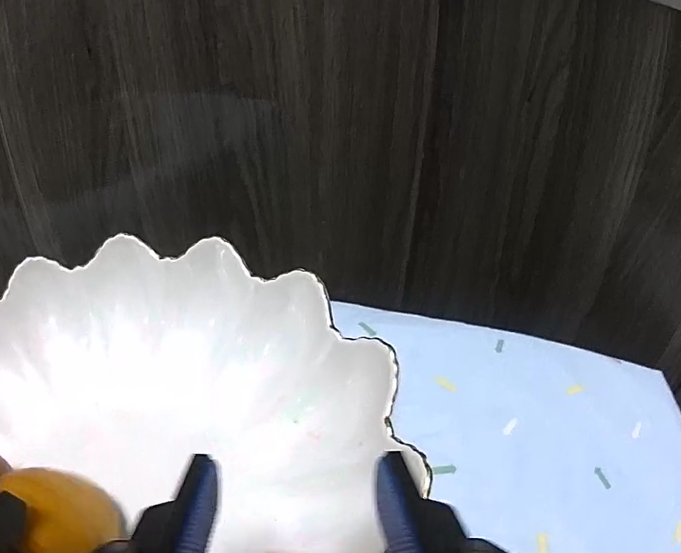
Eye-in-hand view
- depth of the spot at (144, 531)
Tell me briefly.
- In camera coordinates, the spot at (144, 531) has a depth of 0.078 meters.
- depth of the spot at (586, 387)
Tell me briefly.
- In camera coordinates, the spot at (586, 387) has a depth of 0.278 meters.
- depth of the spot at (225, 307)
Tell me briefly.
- In camera coordinates, the spot at (225, 307) has a depth of 0.255 meters.
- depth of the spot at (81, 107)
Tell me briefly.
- In camera coordinates, the spot at (81, 107) has a depth of 0.327 meters.
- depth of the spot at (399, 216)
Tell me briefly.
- In camera coordinates, the spot at (399, 216) has a depth of 0.588 meters.
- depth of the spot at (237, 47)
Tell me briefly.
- In camera coordinates, the spot at (237, 47) has a depth of 0.372 meters.
